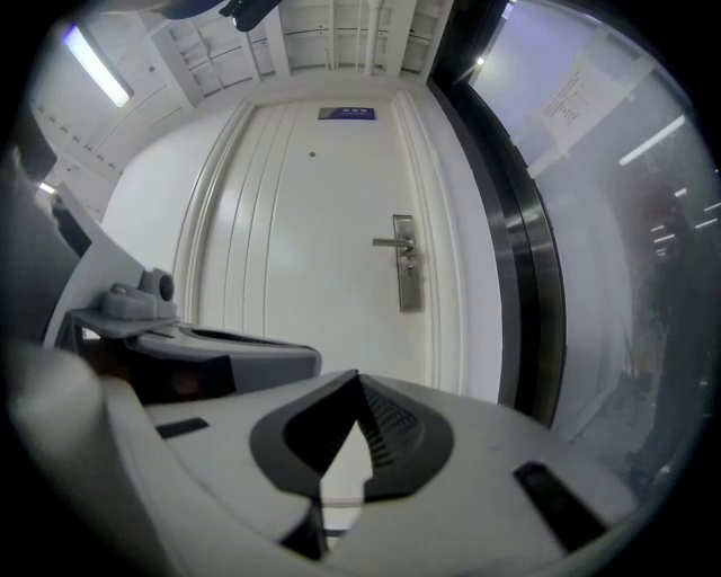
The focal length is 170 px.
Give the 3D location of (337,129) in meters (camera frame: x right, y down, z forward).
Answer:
(-0.106, -0.719, 0.612)

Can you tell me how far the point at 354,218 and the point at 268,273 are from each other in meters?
0.336

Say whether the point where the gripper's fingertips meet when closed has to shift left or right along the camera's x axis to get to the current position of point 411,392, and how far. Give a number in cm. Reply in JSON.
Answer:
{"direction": "right", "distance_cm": 3.2}

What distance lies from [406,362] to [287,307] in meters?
0.406

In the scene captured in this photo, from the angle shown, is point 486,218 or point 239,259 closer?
point 239,259

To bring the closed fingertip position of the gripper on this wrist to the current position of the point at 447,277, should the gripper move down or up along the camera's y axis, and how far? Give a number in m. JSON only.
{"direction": "up", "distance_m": 0.078}

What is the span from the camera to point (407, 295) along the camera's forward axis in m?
0.518

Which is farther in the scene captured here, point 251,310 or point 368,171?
point 368,171

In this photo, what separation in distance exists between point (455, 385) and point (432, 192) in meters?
0.660

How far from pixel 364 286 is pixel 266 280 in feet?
1.031

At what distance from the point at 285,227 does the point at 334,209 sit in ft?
0.577

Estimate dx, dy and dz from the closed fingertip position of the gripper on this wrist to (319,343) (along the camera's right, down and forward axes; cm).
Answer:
(-11.7, 11.9, 38.2)

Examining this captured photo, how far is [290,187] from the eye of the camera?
553mm

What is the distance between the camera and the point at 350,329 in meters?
0.501

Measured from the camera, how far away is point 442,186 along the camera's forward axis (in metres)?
0.535

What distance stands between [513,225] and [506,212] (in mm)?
56

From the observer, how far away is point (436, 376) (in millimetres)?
468

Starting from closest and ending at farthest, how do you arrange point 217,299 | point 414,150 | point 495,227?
point 217,299, point 495,227, point 414,150

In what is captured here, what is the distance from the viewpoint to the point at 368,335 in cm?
50.3

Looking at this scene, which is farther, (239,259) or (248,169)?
(248,169)

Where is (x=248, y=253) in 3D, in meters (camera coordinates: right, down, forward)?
(-0.381, -0.112, 0.512)

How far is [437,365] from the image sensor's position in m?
0.471

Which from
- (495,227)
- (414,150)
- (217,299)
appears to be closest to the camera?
(217,299)

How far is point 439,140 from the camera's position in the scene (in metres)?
0.604

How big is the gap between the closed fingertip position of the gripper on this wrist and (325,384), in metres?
0.023

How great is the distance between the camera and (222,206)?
527 mm

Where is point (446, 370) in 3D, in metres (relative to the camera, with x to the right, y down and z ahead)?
(0.266, 0.261, 0.463)
